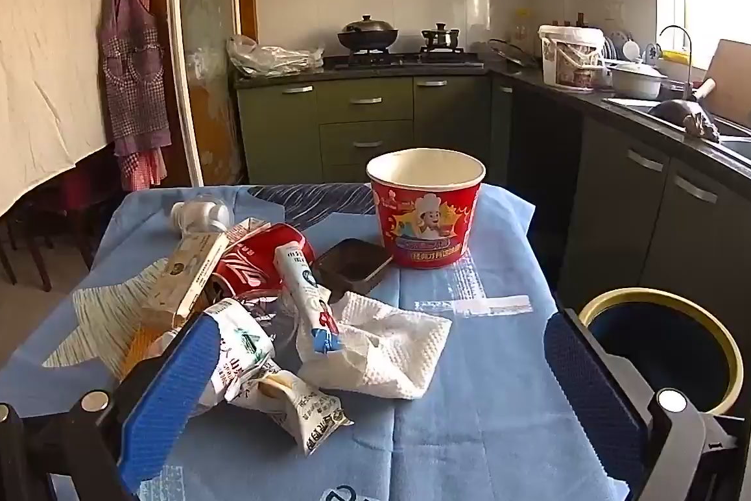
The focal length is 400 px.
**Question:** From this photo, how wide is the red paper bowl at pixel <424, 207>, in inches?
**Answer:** Roughly 4.3 in.

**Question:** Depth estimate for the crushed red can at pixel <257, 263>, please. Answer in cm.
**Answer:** 39.4 cm or so.

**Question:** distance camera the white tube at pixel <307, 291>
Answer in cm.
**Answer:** 33.1 cm from the camera.

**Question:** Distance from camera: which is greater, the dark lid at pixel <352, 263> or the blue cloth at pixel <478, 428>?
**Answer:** The more distant is the dark lid.

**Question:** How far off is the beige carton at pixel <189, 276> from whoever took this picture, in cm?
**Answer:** Roughly 34.7 cm.

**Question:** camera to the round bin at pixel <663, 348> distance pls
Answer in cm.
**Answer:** 42.8 cm or so.

